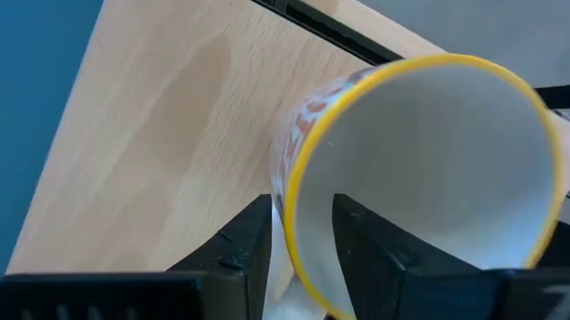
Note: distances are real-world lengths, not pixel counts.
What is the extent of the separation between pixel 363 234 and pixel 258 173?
0.120 metres

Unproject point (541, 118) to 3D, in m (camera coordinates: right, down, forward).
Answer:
(0.087, -0.014, 0.103)

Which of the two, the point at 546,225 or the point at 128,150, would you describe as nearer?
the point at 546,225

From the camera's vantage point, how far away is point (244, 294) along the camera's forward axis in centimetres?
6.1

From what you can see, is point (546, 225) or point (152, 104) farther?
point (152, 104)

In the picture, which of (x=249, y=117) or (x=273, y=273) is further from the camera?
(x=273, y=273)

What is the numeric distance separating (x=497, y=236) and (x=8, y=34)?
0.964 ft

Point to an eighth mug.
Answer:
(422, 170)

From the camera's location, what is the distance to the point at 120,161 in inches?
6.92

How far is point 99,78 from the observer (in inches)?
6.55

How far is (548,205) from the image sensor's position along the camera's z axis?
0.112 metres

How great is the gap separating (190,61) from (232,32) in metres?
0.029

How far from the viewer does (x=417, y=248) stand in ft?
0.219

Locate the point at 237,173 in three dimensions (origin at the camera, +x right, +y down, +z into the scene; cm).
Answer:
(-2.9, 0.8, 18.8)

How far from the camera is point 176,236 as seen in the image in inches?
7.45

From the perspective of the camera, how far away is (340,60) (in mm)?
184

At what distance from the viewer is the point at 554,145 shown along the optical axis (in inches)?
4.17

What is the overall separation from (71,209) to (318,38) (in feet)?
0.577
